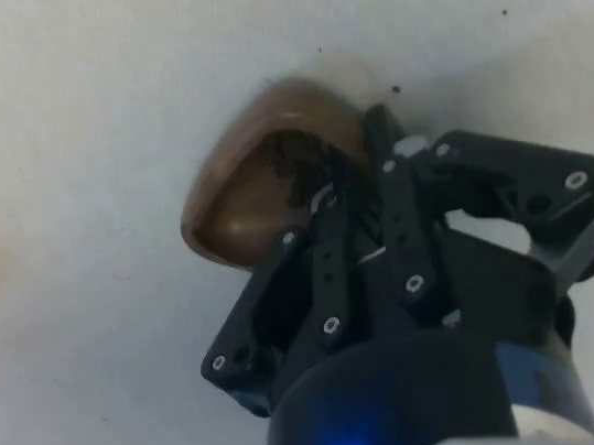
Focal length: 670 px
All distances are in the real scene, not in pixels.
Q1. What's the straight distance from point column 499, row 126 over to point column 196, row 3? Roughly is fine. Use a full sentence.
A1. As the crow flies, point column 499, row 126 to point column 196, row 3 is 0.12m.

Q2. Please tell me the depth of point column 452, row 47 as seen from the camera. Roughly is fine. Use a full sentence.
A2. The distance from the camera to point column 452, row 47 is 0.24m.

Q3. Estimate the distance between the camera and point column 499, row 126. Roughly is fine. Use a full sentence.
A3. In camera coordinates, point column 499, row 126 has a depth of 0.26m.

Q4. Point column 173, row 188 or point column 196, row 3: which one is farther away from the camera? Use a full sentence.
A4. Of point column 173, row 188 and point column 196, row 3, the more remote from the camera is point column 173, row 188.

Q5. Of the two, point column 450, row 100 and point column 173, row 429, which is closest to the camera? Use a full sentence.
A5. Looking at point column 450, row 100 and point column 173, row 429, the camera sits closer to point column 450, row 100.

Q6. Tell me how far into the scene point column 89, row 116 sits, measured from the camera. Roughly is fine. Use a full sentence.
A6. Measured from the camera, point column 89, row 116 is 0.27m away.

